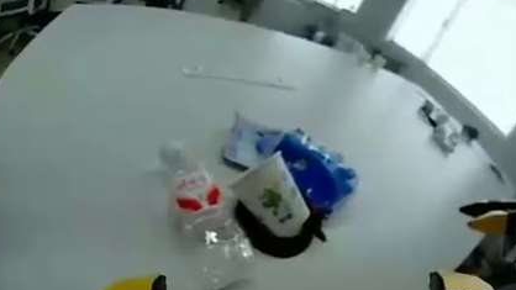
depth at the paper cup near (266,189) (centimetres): 27.5
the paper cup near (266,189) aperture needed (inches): 2.2
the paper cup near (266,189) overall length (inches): 3.4
